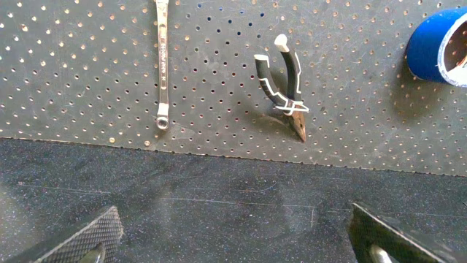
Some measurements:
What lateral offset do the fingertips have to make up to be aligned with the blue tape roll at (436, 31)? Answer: Probably 0.234 m right.
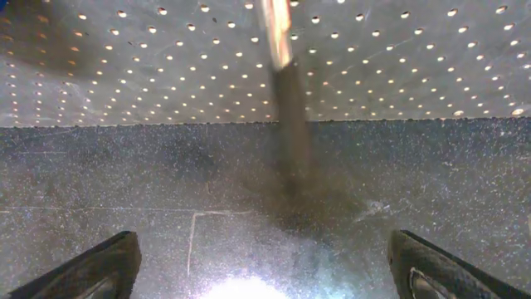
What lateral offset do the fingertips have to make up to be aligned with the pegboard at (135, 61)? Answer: Probably 0.100 m left.
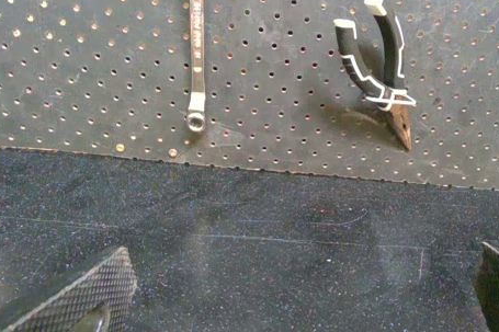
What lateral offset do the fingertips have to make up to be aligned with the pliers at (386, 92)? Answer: Probably 0.064 m right.
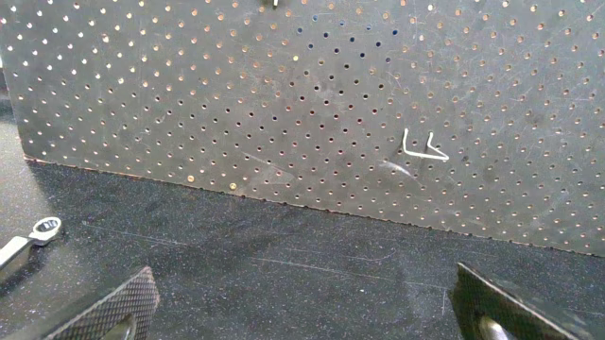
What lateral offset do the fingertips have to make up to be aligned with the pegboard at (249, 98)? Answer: Probably 0.067 m left.
